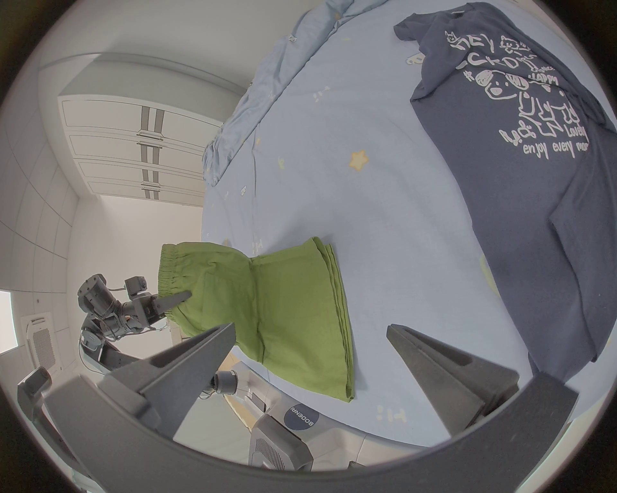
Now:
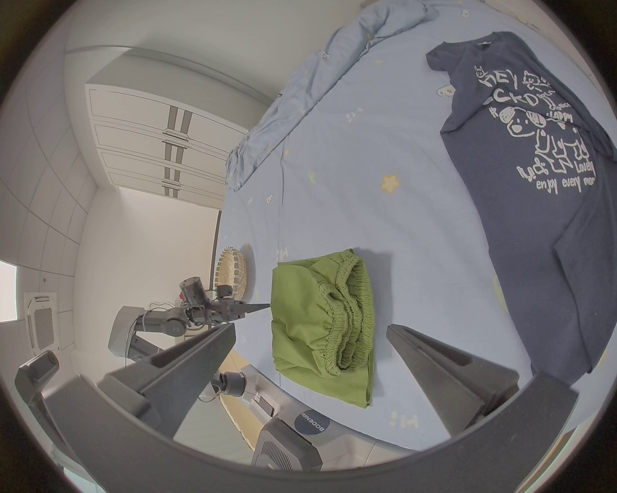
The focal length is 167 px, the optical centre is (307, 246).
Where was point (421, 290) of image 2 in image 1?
[398, 274]
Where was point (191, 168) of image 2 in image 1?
[168, 167]
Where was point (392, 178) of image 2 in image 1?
[360, 154]
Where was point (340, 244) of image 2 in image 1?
[311, 230]
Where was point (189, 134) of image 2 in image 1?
[163, 133]
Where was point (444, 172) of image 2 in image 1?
[416, 141]
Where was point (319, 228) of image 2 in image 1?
[290, 216]
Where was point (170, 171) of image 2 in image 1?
[148, 173]
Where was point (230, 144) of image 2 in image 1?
[206, 139]
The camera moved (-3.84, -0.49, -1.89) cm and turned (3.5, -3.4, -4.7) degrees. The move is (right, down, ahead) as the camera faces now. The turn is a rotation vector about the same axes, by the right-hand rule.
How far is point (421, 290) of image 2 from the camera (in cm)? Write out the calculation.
Same point in image 1: (398, 274)
Lens distortion: too large to triangulate
Depth by eye ≈ 19.7 cm
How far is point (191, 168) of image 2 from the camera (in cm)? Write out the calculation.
Same point in image 1: (168, 167)
Lens distortion: too large to triangulate
Depth by eye ≈ 142.8 cm
